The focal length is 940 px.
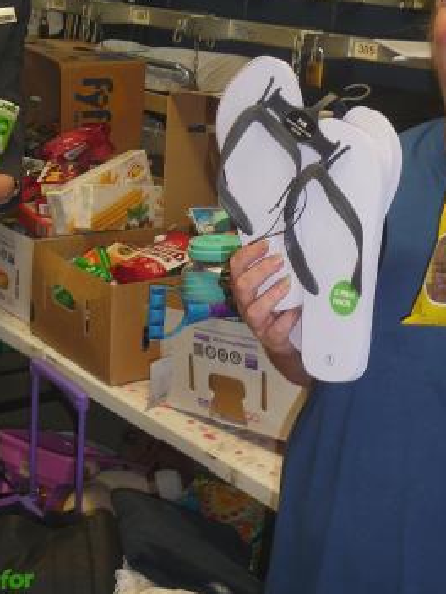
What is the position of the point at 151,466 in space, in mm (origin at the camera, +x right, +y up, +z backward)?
(-182, -432, -2405)

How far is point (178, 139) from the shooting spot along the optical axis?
217cm

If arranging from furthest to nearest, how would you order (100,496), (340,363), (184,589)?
(100,496)
(184,589)
(340,363)

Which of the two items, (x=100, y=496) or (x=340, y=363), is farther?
(x=100, y=496)

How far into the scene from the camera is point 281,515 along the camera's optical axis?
1.09 meters

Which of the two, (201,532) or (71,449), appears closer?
(201,532)

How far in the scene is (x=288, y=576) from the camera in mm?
1075

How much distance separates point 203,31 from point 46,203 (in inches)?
44.1

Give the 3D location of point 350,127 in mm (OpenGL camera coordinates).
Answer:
(129, 171, -951)

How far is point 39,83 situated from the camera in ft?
8.87

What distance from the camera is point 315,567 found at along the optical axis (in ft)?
3.37

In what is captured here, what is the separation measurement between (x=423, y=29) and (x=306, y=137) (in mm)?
1999

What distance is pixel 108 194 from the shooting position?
219cm

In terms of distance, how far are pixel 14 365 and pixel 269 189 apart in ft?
9.23

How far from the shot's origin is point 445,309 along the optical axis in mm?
892

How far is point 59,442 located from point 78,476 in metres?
0.44

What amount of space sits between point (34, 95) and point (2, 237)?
0.67m

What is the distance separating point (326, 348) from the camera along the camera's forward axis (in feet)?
3.16

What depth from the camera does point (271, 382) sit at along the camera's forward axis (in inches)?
67.3

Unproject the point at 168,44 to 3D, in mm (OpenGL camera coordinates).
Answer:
(-234, 1079, -4050)

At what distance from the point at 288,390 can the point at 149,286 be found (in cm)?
36

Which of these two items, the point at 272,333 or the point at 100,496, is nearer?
the point at 272,333

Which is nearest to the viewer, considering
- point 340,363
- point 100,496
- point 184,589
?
point 340,363
